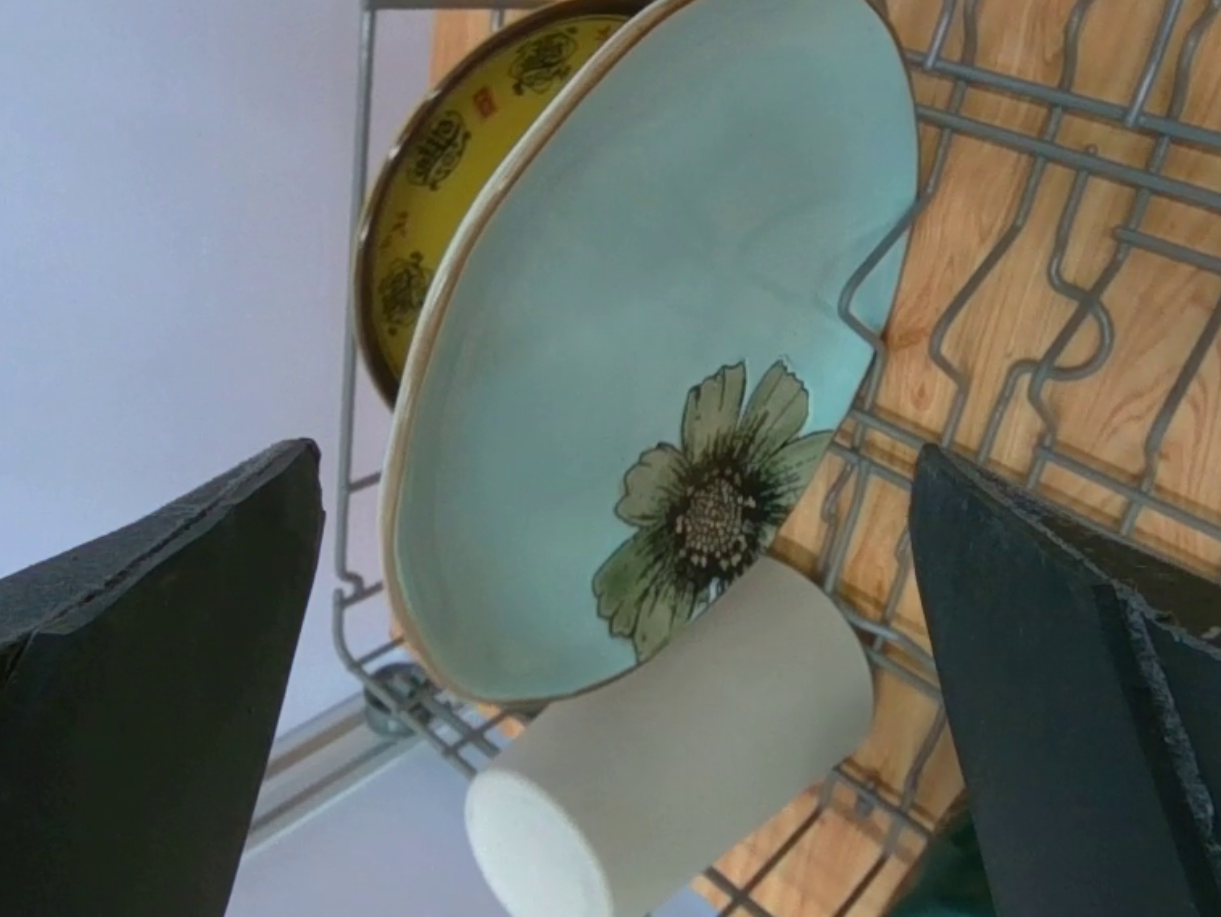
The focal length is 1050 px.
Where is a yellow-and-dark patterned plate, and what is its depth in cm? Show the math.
Pixel: (459, 132)
Endpoints: (357, 328), (565, 0)
Size in pixels = sqrt((565 - 357)^2 + (328 - 0)^2) = 388 px
Physical size: about 10.7 cm
Depth = focal length * physical size / size in pixels = 1050 * 10.7 / 388 = 29.0 cm
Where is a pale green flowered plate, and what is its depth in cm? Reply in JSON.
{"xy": [640, 358], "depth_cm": 27.1}
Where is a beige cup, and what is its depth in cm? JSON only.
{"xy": [653, 766], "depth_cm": 30.8}
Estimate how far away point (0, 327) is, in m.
0.36
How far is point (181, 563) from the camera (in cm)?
10.0
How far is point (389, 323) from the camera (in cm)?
30.2
